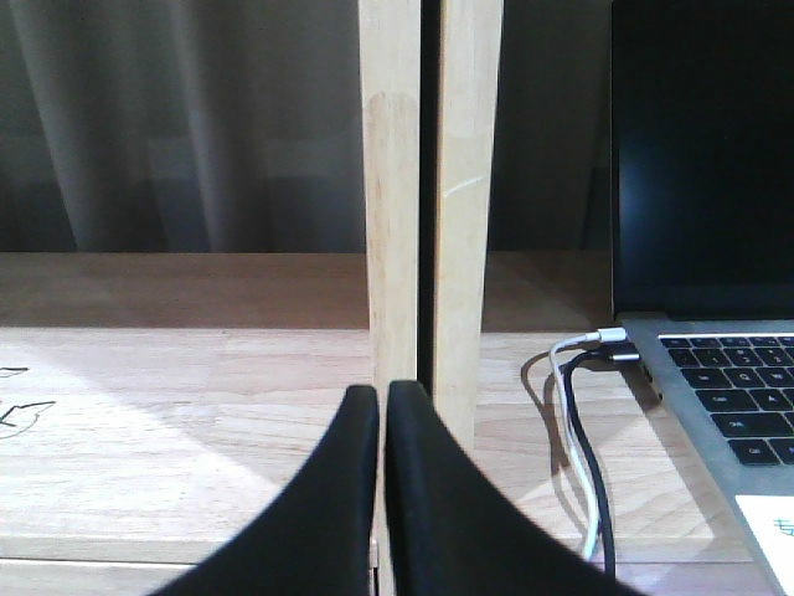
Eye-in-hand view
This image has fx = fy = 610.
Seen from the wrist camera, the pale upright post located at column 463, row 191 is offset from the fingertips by 0.03 m right.
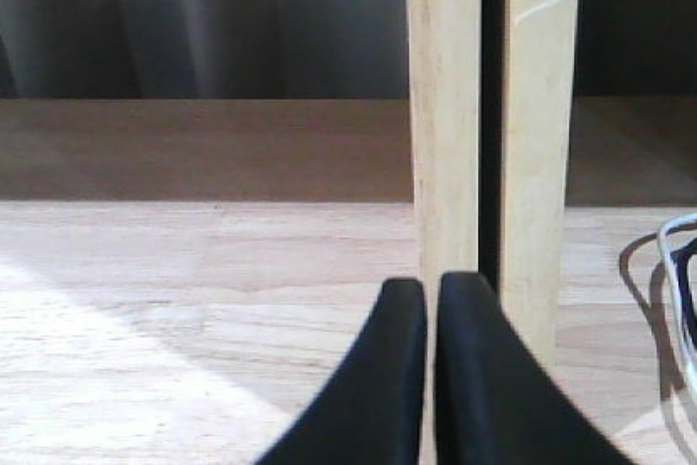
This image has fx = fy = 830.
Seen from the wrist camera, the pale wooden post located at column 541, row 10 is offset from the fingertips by 0.03 m right.
